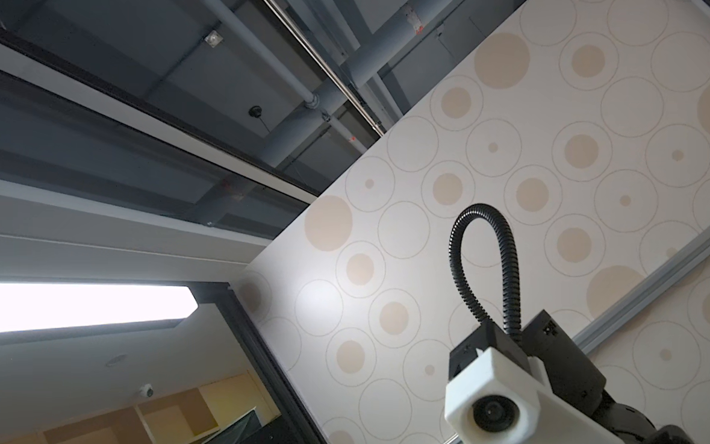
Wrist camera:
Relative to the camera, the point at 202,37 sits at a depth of 2654 millimetres.
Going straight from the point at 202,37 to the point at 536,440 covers 2871 millimetres.
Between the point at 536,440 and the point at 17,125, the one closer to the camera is the point at 536,440.
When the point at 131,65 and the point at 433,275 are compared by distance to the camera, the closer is the point at 433,275.
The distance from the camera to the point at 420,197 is 766 millimetres.
